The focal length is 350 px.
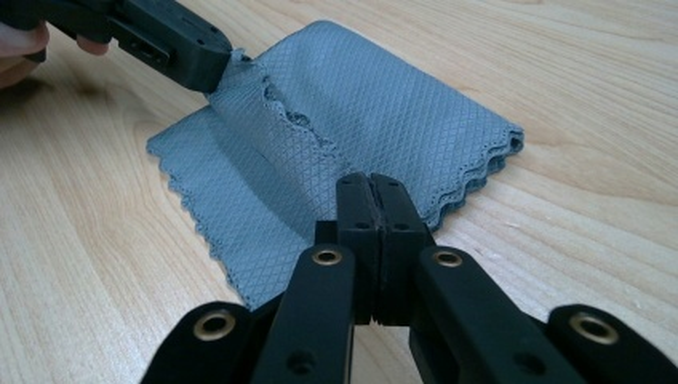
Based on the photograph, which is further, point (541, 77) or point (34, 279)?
point (541, 77)

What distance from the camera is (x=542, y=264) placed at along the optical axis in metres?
0.117

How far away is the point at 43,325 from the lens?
0.119 meters

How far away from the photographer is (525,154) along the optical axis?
0.474 ft

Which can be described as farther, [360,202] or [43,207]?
[43,207]

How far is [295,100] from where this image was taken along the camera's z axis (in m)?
0.153

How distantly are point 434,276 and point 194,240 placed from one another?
0.329 feet

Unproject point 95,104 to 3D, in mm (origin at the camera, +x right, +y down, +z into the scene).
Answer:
(-132, -47, 187)

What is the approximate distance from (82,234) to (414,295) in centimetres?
13.6

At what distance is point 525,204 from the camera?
13.1cm

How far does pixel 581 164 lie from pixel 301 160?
0.370 ft

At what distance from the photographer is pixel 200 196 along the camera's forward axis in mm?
144

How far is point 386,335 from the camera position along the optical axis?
108mm

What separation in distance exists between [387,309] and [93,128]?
0.177m

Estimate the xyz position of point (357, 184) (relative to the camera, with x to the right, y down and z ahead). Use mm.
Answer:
(5, -2, 96)

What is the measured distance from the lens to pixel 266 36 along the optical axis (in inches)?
8.37

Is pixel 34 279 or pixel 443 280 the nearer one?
pixel 443 280

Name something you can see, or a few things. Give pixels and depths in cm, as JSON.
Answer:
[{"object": "cloth", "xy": [376, 111], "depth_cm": 13.7}]
